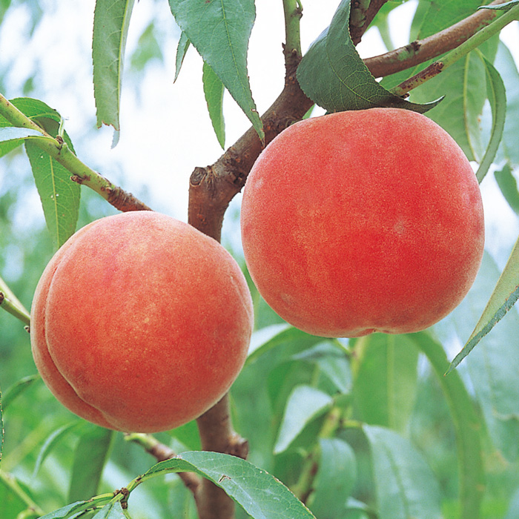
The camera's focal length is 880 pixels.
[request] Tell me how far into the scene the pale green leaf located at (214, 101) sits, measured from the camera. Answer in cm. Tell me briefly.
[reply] Approximately 36.3 centimeters.
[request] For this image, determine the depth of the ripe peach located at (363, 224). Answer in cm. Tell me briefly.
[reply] 28.3 centimeters or so.
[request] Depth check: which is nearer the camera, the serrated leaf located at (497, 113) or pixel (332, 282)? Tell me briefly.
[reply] Pixel (332, 282) is closer.
